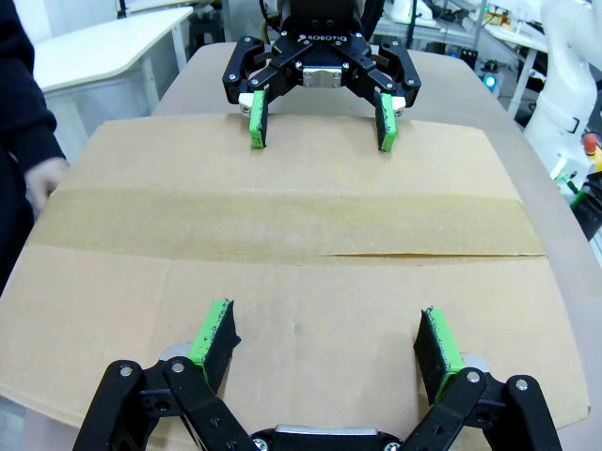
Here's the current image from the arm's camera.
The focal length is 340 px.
So is the point at 233,169 further from the camera than 40 cm, would you say?
no

Where in the image do you see the box, and how far from the camera (in cm)? If it isn't there, say 'missing'.
283,283, 15.7 cm

I'd like to know the distance between the point at 419,293 and the point at 461,237.
about 4.8 cm

